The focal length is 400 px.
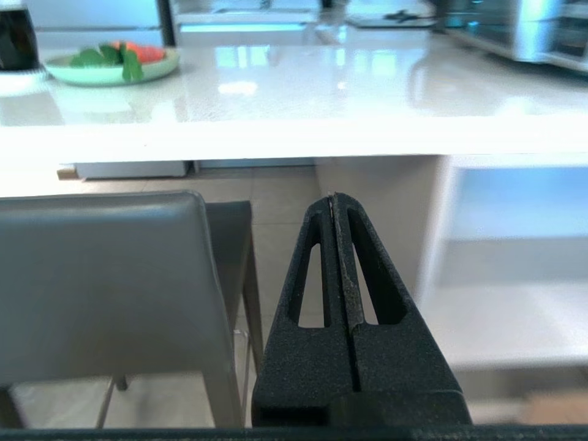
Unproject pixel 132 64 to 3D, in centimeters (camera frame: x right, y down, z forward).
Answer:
(-21.5, -20.9, 52.9)

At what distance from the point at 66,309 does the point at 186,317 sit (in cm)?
13.4

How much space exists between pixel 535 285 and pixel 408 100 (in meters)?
0.53

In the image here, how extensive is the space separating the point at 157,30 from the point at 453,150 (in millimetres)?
1892

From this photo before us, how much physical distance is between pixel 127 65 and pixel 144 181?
1.85 m

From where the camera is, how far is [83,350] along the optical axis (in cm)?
49.0

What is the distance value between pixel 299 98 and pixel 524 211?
2.172ft

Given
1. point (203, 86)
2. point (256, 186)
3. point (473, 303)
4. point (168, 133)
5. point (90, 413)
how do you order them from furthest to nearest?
point (256, 186) → point (90, 413) → point (473, 303) → point (203, 86) → point (168, 133)

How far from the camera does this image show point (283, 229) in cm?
183.3

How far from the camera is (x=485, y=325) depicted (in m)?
0.69

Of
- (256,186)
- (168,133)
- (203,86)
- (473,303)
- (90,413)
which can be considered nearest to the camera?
(168,133)

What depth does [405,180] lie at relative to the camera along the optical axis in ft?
1.83

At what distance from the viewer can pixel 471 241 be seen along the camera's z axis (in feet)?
2.97

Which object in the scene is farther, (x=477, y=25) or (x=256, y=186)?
(x=256, y=186)

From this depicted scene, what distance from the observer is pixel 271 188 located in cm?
216.7

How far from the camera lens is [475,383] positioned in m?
0.98

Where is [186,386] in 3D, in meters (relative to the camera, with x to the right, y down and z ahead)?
(-0.307, 0.473, 1.130)

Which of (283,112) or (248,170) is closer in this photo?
(283,112)

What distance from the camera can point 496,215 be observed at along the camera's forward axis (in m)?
0.89

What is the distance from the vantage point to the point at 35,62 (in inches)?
24.20

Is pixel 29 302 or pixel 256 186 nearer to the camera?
pixel 29 302

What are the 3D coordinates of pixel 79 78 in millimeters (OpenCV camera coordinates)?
(-293, -194, 543)

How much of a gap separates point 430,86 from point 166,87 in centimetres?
36.2
